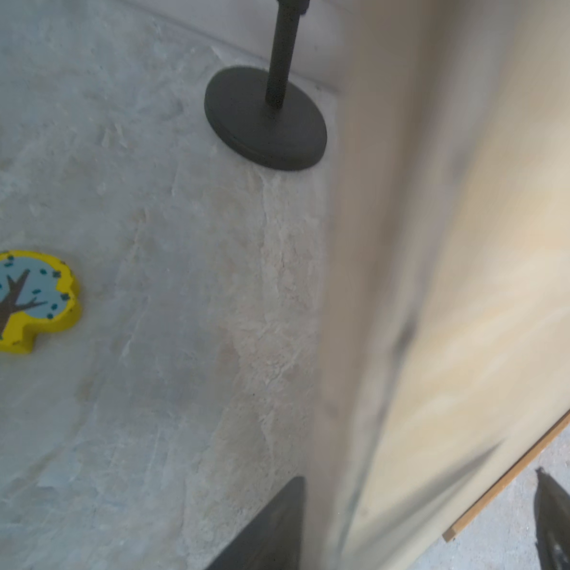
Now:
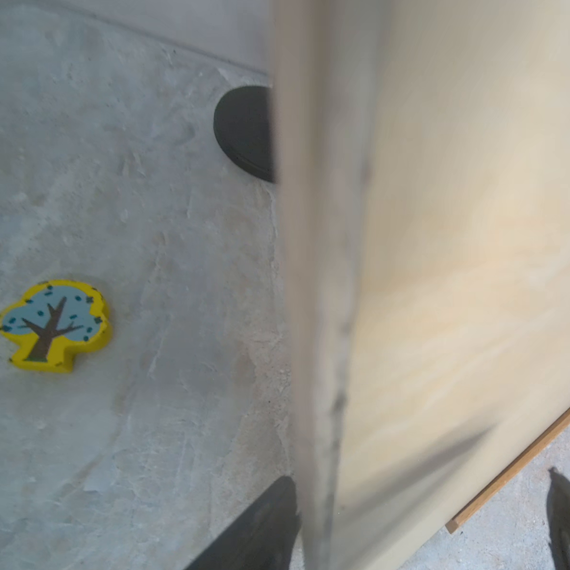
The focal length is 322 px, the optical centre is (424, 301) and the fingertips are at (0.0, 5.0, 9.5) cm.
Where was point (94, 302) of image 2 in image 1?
[62, 277]
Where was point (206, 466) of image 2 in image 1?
[181, 462]
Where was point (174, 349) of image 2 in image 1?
[151, 334]
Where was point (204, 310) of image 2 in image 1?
[186, 293]
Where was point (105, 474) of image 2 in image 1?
[63, 468]
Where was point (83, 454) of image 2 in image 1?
[40, 445]
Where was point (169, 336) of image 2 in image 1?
[146, 319]
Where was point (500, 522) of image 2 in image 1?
[493, 528]
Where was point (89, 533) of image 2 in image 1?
[41, 535]
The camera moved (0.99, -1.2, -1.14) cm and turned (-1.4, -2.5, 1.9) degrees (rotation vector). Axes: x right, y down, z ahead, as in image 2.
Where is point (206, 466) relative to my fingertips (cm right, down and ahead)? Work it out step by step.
Match in image 1: (181, 462)
Lens distortion: small, but non-square pixels can throw off triangulation
Depth ≈ 22.0 cm
Right of the camera ≈ -14.8 cm
Down from the camera ≈ 10.5 cm
From the fingertips = (right, down, depth) - fingertips = (-14.8, 10.5, 22.0) - (0.0, 5.0, 9.5) = (-14.8, 5.5, 12.5) cm
Would closing now pinch that exact spot? no
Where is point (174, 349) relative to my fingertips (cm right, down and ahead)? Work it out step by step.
Match in image 1: (151, 334)
Lens distortion: small
With the camera's turn undone = (151, 334) rotated by (1.4, 2.5, -1.9) degrees = (176, 334)
Parallax in y = 334 - 349 = -15 px
Pixels from centre = 334 - 301 = 33 px
Depth = (focal length × move down - pixels from centre × move ahead) / parallax = (322 × (-1.2) - 33 × (-1.14)) / (-15) = (-386.4 - (-37.62)) / (-15) = -348.78 / (-15) = 23.3 cm
Right of the camera ≈ -18.1 cm
Down from the camera ≈ 3.2 cm
From the fingertips = (right, down, depth) - fingertips = (-18.1, 3.2, 23.3) - (0.0, 5.0, 9.5) = (-18.1, -1.8, 13.8) cm
Would closing now pinch that exact spot? no
